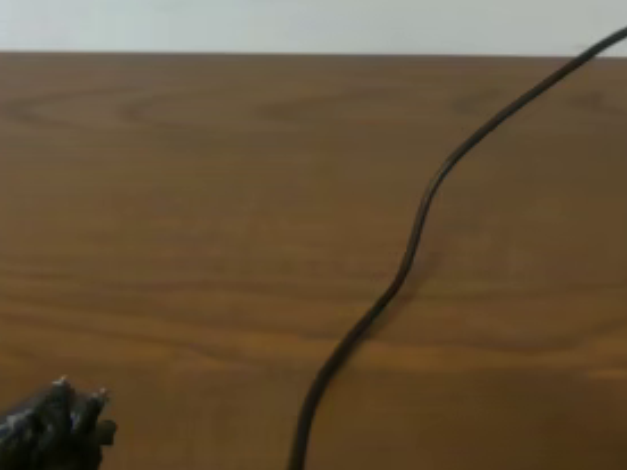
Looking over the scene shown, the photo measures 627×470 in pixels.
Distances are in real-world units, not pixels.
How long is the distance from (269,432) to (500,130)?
0.899ft

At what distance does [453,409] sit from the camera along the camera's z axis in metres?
0.305

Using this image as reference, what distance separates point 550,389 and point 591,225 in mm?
124

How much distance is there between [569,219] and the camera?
40.2cm

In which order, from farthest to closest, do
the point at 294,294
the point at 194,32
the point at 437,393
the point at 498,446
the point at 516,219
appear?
the point at 194,32, the point at 516,219, the point at 294,294, the point at 437,393, the point at 498,446

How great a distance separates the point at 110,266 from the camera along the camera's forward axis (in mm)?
407

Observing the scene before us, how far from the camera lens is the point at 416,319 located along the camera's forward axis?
1.152 feet

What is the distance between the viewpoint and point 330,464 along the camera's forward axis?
0.960ft

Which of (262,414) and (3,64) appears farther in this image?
(3,64)

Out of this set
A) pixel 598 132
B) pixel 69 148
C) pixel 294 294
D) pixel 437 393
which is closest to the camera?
pixel 437 393

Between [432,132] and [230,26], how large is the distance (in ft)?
0.710

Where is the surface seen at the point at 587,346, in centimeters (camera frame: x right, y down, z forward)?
(12.4, 5.1, 32.3)

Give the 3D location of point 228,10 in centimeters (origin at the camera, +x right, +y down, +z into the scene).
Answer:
(-6.8, -18.3, 60.4)

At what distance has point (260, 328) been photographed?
1.172ft

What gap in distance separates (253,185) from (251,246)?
0.208 ft

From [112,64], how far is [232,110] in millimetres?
141

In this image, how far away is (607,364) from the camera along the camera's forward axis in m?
0.313

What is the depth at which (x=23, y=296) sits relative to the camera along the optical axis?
395mm

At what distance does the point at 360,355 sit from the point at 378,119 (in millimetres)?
223

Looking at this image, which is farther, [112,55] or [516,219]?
[112,55]

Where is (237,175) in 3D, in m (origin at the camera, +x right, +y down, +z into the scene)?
(-0.045, -0.037, 0.470)

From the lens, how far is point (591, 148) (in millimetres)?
458

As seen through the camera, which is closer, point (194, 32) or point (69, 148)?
point (69, 148)
